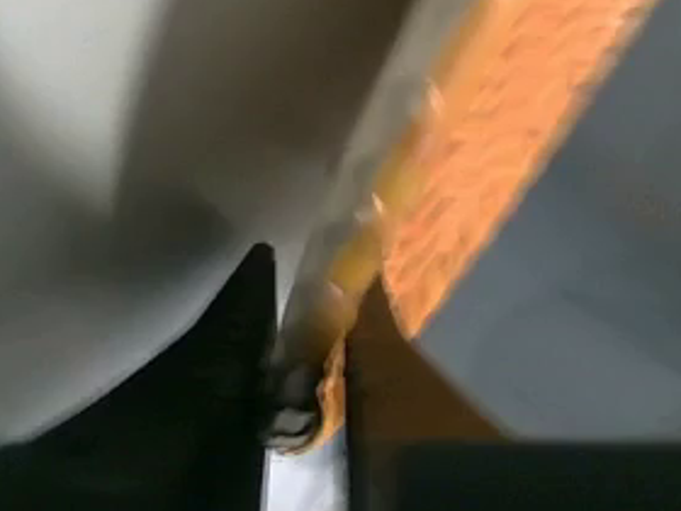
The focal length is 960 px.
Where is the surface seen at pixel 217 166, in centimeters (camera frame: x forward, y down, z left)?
(12.9, -1.2, 1.7)

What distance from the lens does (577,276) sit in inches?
11.94

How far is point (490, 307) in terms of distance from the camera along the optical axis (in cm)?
36.2

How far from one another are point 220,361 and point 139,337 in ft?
0.157

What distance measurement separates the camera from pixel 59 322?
0.376ft

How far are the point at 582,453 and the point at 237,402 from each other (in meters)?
0.056

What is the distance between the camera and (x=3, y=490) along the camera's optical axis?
35 mm

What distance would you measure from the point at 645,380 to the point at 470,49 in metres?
0.245

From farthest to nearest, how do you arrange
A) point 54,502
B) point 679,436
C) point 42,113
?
point 679,436 > point 42,113 > point 54,502

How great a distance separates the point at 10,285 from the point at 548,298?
0.815ft

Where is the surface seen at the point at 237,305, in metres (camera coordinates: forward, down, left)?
(0.116, 0.006, 0.012)

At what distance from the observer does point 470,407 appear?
0.280 feet

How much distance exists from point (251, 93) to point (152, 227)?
0.021 meters

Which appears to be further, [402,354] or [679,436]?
[679,436]

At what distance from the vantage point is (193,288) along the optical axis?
152 millimetres

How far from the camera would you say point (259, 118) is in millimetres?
131

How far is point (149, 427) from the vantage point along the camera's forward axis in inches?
3.22

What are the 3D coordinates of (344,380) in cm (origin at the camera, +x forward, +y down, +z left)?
(9.3, 1.2, 0.0)

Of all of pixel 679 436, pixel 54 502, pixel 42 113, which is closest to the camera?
pixel 54 502

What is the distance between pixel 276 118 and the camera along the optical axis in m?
0.137

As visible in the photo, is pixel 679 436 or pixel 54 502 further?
pixel 679 436

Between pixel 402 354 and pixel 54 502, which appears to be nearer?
pixel 54 502

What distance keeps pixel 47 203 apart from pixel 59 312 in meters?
0.022
